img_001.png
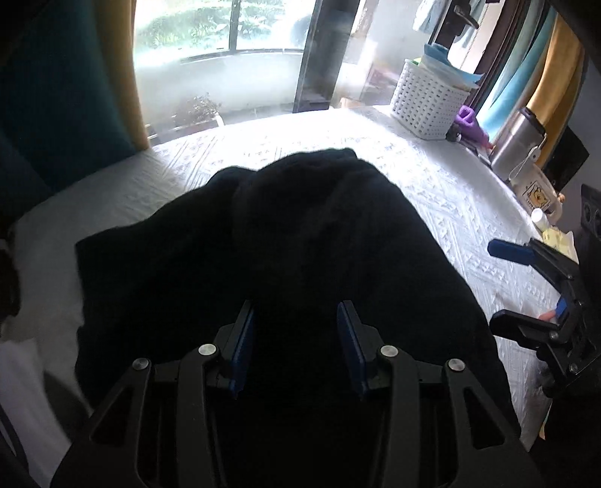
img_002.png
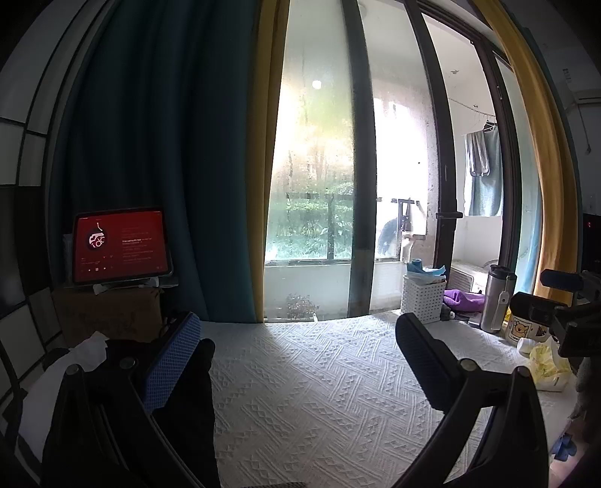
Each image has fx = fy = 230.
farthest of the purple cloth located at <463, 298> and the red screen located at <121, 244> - The purple cloth
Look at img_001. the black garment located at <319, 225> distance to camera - 15.2 centimeters
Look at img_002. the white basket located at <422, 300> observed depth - 51.6 centimeters
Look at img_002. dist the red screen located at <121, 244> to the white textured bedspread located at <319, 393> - 50.5 centimeters
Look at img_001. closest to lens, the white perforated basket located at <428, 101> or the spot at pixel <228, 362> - The spot at pixel <228, 362>
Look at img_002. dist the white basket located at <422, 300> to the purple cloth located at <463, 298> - 14.6 centimeters
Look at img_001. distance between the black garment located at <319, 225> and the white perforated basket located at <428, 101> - 31.5 centimeters
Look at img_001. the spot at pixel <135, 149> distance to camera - 20.6 centimeters
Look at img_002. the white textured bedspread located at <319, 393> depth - 32.5 centimeters
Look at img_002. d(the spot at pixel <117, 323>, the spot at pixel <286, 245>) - 47.5 centimeters
